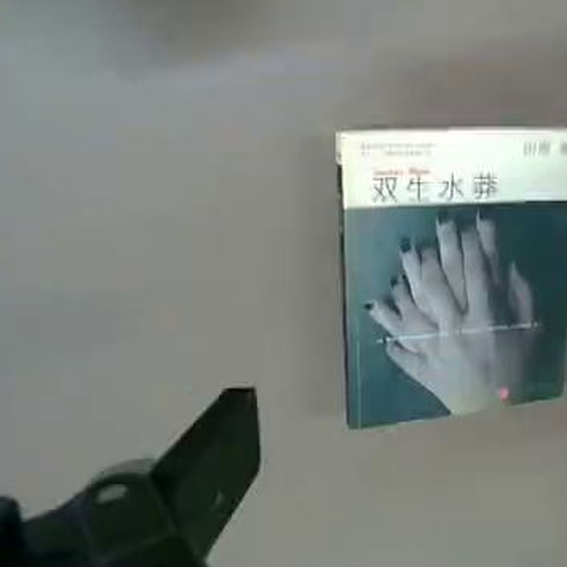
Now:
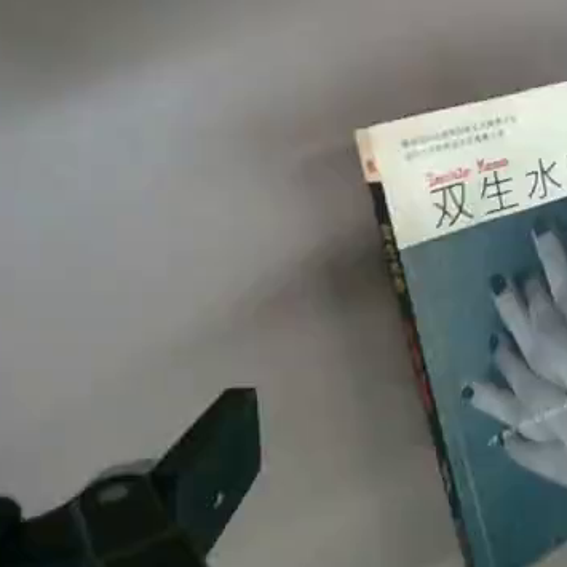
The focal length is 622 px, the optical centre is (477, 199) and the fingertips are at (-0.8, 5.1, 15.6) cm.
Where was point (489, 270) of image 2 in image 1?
[401, 236]
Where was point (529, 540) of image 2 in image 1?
[390, 410]
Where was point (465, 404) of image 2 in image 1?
[365, 313]
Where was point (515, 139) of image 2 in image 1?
[437, 159]
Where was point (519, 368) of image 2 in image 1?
[408, 301]
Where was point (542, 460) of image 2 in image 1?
[410, 364]
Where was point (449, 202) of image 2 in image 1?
[384, 187]
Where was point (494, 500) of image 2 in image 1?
[371, 377]
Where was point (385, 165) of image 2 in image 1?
[347, 156]
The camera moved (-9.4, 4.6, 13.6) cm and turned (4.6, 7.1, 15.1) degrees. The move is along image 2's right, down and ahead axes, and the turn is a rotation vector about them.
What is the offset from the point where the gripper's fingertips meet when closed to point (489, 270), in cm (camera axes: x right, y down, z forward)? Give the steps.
Match in image 1: (401, 236)
Lens distortion: small
Without the rotation = (401, 236) rotated by (-4.6, -7.1, -15.1) degrees = (340, 317)
Disparity in x = 340 - 489 = -149 px
Pixels from centre = 340 - 477 = -137 px
Depth = (focal length · move right - pixels from centre · move ahead) / disparity = (622 · (-9.4) - (-137) · 13.6) / (-149) = (-5846.8 - (-1863.2)) / (-149) = -3983.6 / (-149) = 26.7 cm
Right of the camera = (x - centre x) · depth / focal length = (489 - 477) · 26.7 / 622 = 0.5 cm
Down from the camera = (y - centre y) · depth / focal length = (270 - 199) · 26.7 / 622 = 3.0 cm
From the fingertips = (right, down, depth) - fingertips = (0.5, 3.0, 26.7) - (-0.8, 5.1, 15.6) = (1.3, -2.1, 11.1) cm
Between the fingers? no
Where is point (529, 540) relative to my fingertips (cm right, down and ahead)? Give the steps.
Match in image 1: (390, 410)
Lens distortion: small
Without the rotation = (390, 410) rotated by (-4.6, -7.1, -15.1) degrees = (375, 499)
Disparity in x = 375 - 529 = -154 px
Pixels from centre = 375 - 477 = -102 px
Depth = (focal length · move right - pixels from centre · move ahead) / disparity = (622 · (-9.4) - (-102) · 13.6) / (-154) = (-5846.8 - (-1387.2)) / (-154) = -4459.6 / (-154) = 29.0 cm
Right of the camera ≈ 2.5 cm
Down from the camera ≈ 16.1 cm
From the fingertips = (right, down, depth) - fingertips = (2.5, 16.1, 29.0) - (-0.8, 5.1, 15.6) = (3.3, 11.0, 13.4) cm
Between the fingers? no
